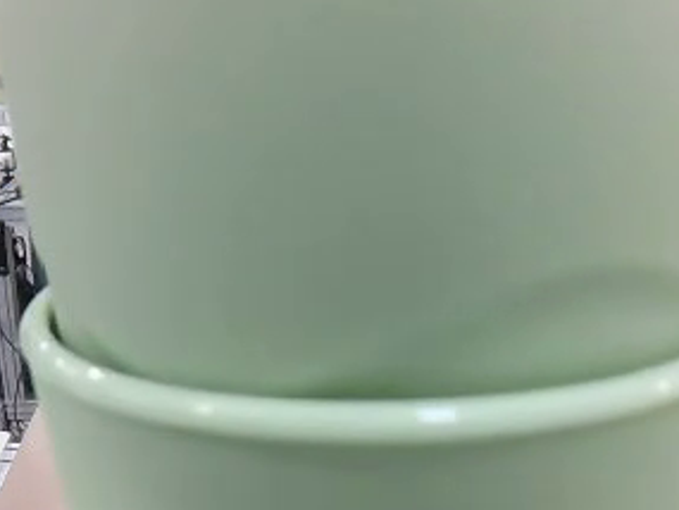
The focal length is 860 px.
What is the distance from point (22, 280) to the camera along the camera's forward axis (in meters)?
2.451

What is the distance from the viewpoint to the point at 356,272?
0.058 meters

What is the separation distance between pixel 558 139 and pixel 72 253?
0.038 m

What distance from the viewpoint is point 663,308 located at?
0.204 ft

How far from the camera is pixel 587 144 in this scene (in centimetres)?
5.6

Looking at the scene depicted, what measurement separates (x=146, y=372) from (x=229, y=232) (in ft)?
0.048

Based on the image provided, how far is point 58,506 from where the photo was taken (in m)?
0.613

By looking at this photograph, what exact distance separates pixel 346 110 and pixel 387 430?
0.072 feet

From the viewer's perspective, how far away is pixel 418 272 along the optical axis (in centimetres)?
5.7

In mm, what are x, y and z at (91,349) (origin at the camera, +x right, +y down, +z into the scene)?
(-20, 7, 68)

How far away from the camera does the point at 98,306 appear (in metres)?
0.066

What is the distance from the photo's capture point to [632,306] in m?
0.061

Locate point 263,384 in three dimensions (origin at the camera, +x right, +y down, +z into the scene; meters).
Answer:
(-0.006, 0.009, 0.061)

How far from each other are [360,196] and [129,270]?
19 millimetres

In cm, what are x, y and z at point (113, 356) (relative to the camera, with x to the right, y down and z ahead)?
(-1.8, 0.8, 6.6)

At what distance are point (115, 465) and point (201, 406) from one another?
0.011m

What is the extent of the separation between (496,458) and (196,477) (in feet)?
0.074

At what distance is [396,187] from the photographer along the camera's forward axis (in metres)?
0.056
